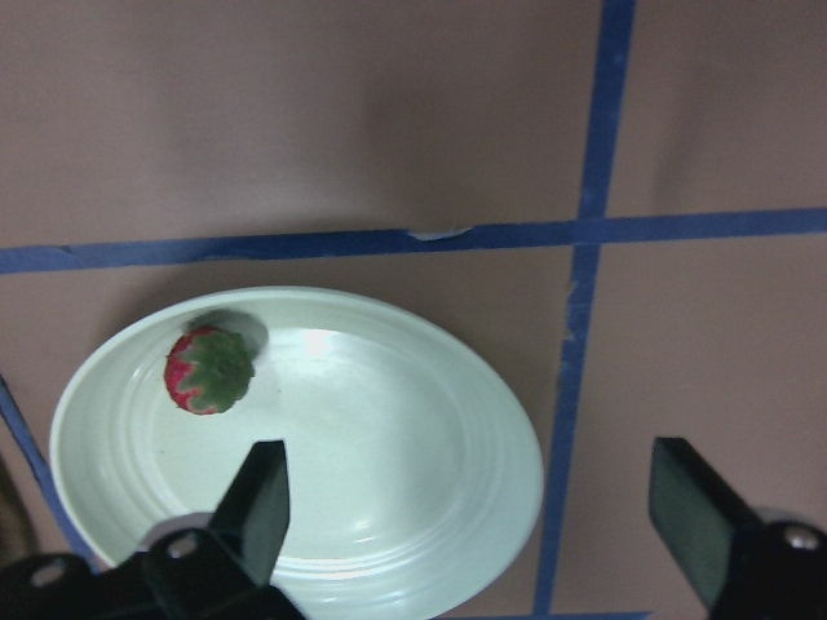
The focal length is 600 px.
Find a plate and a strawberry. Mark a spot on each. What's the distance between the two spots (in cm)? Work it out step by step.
Plate: at (415, 464), depth ~ 26.4 cm
Strawberry: at (208, 373), depth ~ 20.9 cm
Offset across the image ~ 8.4 cm
Depth offset = 26.4 - 20.9 = 5.5 cm
Straight-line distance = sqrt(offset across the image**2 + depth offset**2) = sqrt(8.4**2 + 5.5**2) = 10.0 cm
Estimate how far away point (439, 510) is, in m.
0.278
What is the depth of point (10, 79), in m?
0.185
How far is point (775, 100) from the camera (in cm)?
18.9
